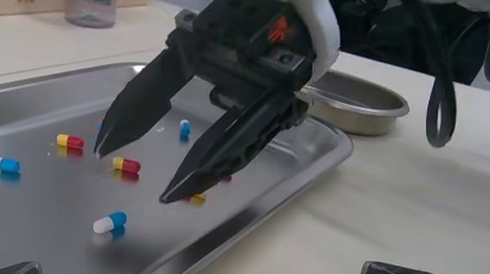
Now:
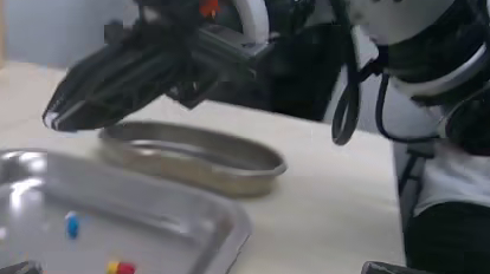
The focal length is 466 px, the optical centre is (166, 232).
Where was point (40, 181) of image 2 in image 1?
hidden
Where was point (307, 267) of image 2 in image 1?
[403, 198]
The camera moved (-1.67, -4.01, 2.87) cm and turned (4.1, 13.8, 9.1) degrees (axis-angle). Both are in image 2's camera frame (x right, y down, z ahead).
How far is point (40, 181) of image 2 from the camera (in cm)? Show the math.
In image 1: hidden, so can't triangulate
Depth by eye ≈ 36.7 cm
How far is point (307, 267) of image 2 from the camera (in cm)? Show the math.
In image 1: (403, 198)
Lens distortion: small
Corrected for the turn = (403, 198) rotated by (-4.1, -13.8, -9.1) degrees = (270, 208)
Shift in y = 208 - 267 = -59 px
Pixels from centre = 208 - 232 = -24 px
Depth = (focal length × move down - pixels from centre × move ahead) / shift = (466 × (-4.01) - (-24) × 2.87) / (-59) = (-1868.66 - (-68.88)) / (-59) = -1799.78 / (-59) = 30.5 cm
